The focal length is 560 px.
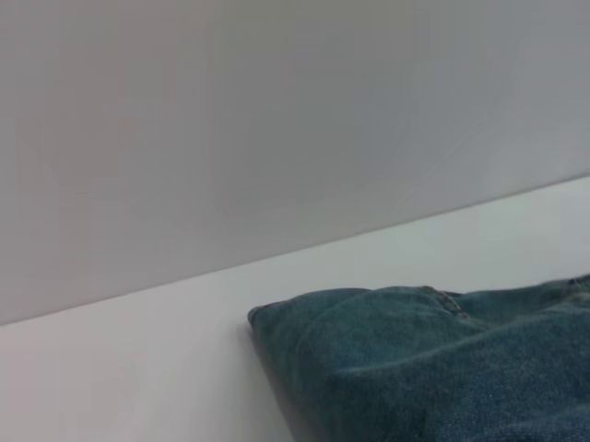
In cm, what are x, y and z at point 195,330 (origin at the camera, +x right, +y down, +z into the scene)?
(-6.1, 7.0, 36.6)

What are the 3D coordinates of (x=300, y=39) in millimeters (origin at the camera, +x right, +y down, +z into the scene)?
(7, -112, 343)

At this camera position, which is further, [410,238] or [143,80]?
[410,238]

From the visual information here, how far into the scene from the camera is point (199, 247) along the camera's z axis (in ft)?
1.32

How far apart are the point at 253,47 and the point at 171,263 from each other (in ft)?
0.53

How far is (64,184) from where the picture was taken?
12.92 inches

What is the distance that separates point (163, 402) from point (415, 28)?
0.29 metres

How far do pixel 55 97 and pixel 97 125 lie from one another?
0.03m

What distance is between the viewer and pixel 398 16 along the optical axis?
37.0 cm

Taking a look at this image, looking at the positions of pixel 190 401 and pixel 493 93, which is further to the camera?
pixel 493 93

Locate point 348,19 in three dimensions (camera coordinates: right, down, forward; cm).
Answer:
(3.6, -12.7, 35.1)

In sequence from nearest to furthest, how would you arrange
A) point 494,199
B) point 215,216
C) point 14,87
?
point 14,87 → point 215,216 → point 494,199

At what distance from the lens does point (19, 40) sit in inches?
10.85

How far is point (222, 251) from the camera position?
416 mm

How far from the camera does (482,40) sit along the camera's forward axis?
0.43 m

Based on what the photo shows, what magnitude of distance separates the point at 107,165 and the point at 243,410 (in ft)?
0.53

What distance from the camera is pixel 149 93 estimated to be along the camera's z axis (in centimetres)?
32.1

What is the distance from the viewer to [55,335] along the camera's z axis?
360mm

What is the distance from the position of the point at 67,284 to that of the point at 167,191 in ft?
0.29

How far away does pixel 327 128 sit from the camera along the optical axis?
39.3 centimetres

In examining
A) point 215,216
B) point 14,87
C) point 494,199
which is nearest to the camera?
point 14,87

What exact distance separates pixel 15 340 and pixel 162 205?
123 mm
